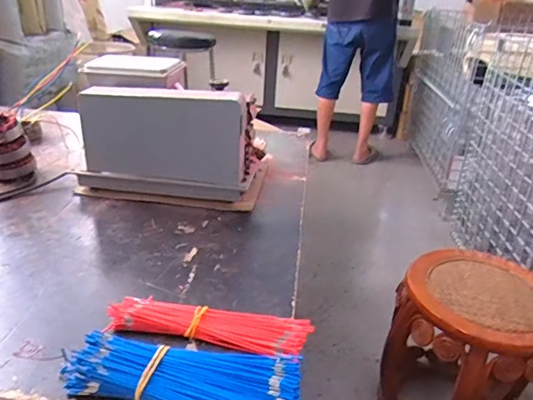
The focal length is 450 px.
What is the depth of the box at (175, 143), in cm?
84.8
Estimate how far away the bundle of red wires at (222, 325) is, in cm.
55.7
